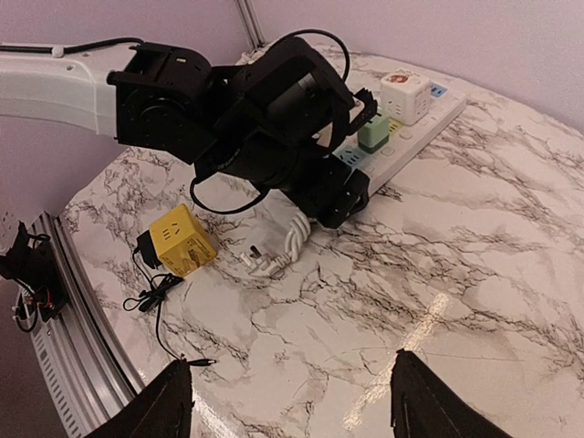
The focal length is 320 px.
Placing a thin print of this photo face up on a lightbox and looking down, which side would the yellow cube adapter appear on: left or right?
left
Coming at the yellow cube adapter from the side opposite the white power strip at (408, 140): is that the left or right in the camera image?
left
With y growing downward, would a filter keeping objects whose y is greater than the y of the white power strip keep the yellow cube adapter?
yes
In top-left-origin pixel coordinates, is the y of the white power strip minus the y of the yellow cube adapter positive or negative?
negative
